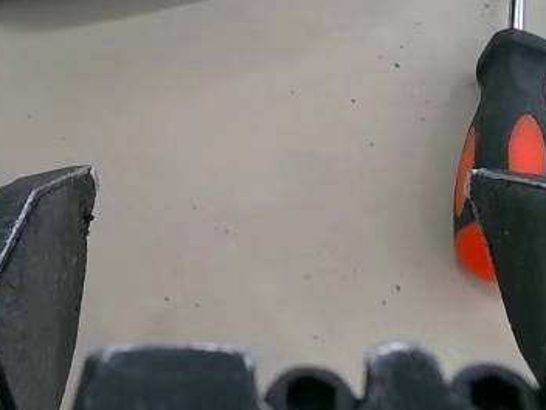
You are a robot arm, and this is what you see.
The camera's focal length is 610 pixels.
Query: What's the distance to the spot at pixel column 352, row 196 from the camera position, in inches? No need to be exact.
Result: 7
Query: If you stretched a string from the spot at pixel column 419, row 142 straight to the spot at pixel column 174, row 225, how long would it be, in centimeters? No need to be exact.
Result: 8
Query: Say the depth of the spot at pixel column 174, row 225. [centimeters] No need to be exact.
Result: 15
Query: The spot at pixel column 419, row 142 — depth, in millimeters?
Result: 188
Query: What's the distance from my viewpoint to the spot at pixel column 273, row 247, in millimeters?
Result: 156
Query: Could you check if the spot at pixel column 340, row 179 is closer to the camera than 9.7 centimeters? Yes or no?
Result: No
